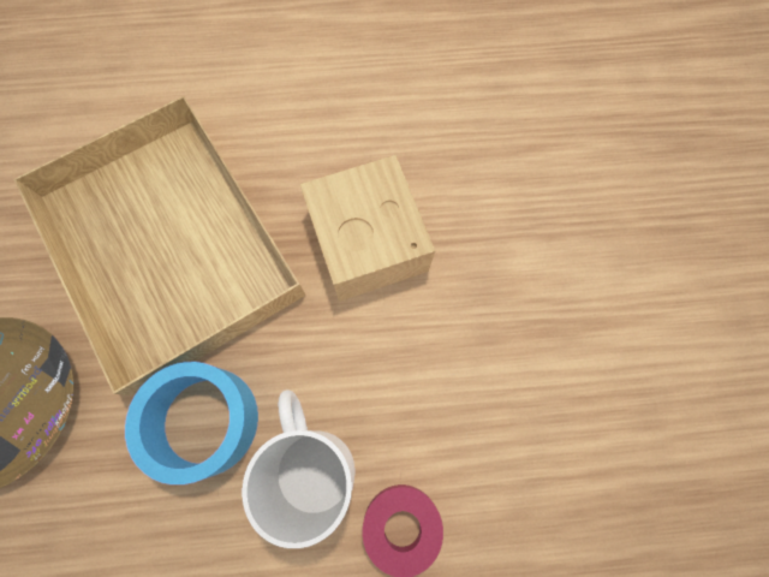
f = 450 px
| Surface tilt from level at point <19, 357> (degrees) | 0° |
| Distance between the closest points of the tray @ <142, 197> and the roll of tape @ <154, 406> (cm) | 0.7 cm |
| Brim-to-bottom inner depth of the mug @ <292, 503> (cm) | 9.5 cm |
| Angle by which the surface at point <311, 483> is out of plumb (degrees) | 90° |
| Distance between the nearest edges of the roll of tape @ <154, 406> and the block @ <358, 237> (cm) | 12.1 cm |
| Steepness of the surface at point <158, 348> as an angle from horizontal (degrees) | 0° |
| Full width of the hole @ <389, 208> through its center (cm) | 1.8 cm |
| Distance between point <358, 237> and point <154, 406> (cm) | 23.9 cm |
